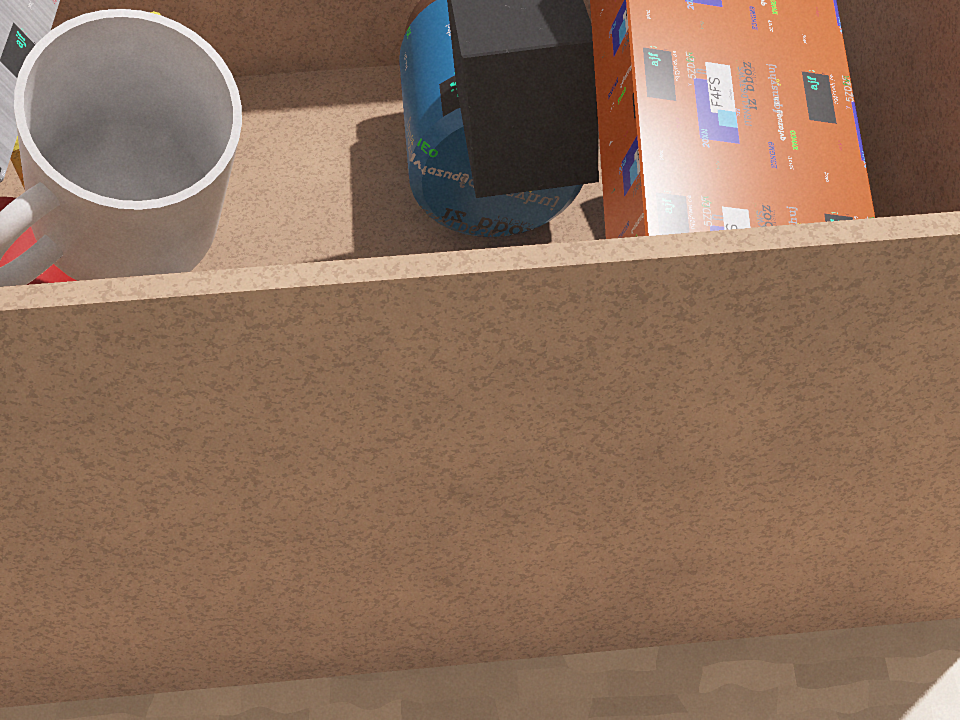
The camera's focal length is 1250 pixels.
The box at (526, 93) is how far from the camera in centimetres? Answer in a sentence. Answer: The box at (526, 93) is at a depth of 49.3 cm.
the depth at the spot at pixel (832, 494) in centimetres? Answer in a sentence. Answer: The range from the camera to the spot at pixel (832, 494) is 42.5 cm.
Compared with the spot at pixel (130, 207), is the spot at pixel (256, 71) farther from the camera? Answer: yes
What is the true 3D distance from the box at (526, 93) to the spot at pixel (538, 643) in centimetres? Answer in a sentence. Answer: Going straight from the box at (526, 93) to the spot at pixel (538, 643) covers 21.6 cm.
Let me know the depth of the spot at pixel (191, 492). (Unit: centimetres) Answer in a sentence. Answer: The z-distance from the camera to the spot at pixel (191, 492) is 39.0 cm.
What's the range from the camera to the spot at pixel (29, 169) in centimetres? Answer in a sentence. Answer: In this image, the depth of the spot at pixel (29, 169) is roughly 42.1 cm.
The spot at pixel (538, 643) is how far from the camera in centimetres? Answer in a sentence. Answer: The z-distance from the camera to the spot at pixel (538, 643) is 48.7 cm.
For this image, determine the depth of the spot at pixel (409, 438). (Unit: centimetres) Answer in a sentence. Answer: In camera coordinates, the spot at pixel (409, 438) has a depth of 38.0 cm.
